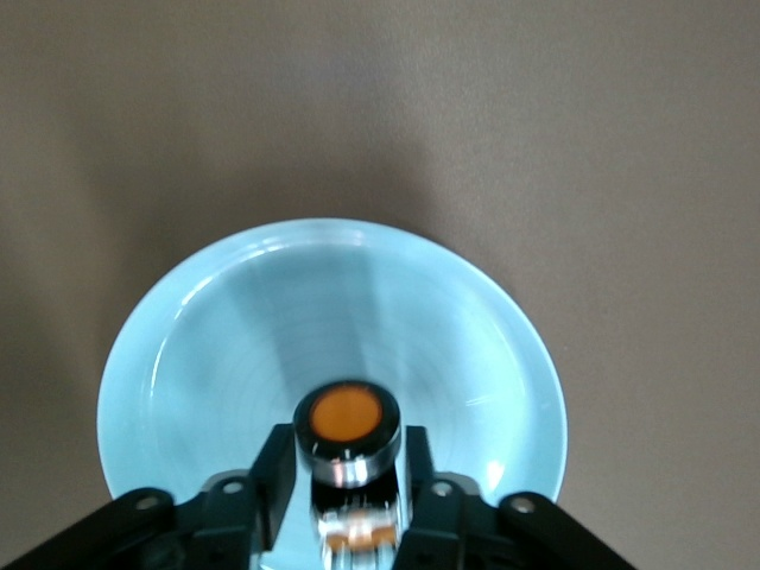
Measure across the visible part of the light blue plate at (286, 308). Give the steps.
Actual size ≈ 16.8 cm
Edges: (108, 360), (550, 362)
Size in pixels = √((550 - 108)² + (362 - 360)²) = 442 px
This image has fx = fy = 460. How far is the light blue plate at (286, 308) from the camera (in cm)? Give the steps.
Depth = focal length × actual size / size in pixels = 460 × 16.8 / 442 = 17.5 cm
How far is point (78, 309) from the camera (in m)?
0.184
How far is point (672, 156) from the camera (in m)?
0.170
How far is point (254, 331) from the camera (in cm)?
18.1
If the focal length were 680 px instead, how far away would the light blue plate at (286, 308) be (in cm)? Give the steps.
Depth = focal length × actual size / size in pixels = 680 × 16.8 / 442 = 25.8 cm
